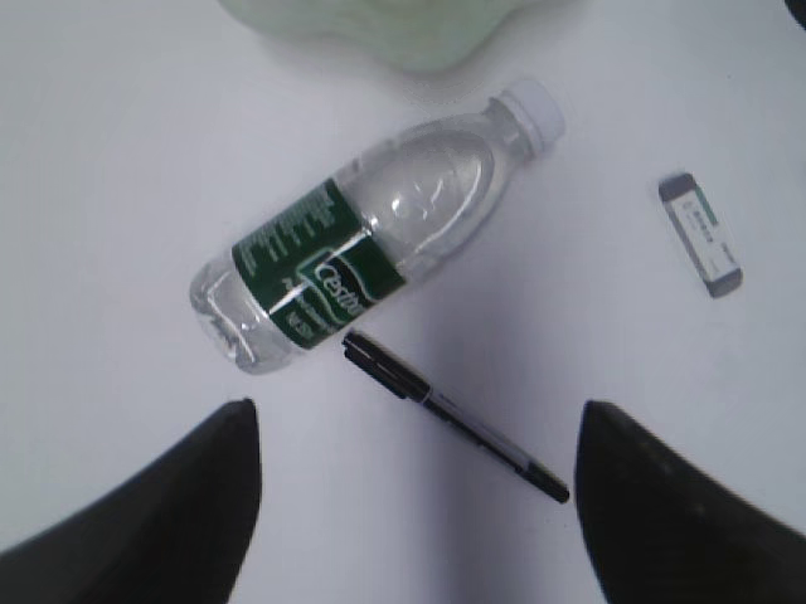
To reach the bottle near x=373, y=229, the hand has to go left.
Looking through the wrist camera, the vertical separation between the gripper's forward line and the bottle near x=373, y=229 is 0.2cm up.
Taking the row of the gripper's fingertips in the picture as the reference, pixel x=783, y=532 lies below it.
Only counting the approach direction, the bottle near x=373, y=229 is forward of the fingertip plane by 13.9cm.
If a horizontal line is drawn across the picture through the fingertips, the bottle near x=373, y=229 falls above it.
